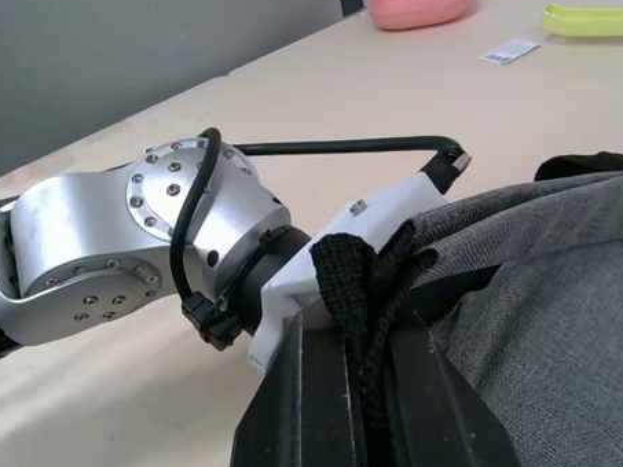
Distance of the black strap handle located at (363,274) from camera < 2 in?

no

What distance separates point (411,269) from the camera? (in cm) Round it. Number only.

8

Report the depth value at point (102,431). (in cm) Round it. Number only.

29

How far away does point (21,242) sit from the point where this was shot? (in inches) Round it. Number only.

8

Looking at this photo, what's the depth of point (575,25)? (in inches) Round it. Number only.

21

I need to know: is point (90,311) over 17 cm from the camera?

yes

